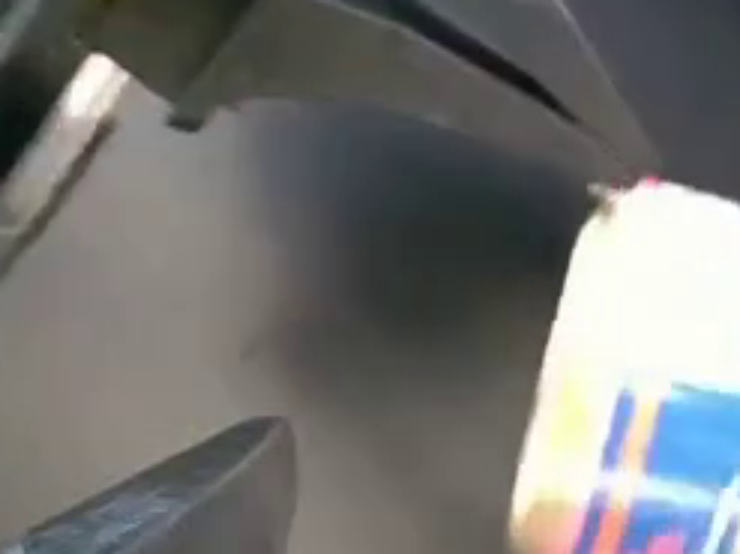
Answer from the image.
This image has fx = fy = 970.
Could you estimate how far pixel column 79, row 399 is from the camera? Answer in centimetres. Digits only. 28
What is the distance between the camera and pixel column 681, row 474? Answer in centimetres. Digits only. 17
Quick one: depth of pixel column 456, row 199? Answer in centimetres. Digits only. 27
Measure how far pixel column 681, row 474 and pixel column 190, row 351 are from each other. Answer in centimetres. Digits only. 15
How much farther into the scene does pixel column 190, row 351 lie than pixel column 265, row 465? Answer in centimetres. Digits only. 18
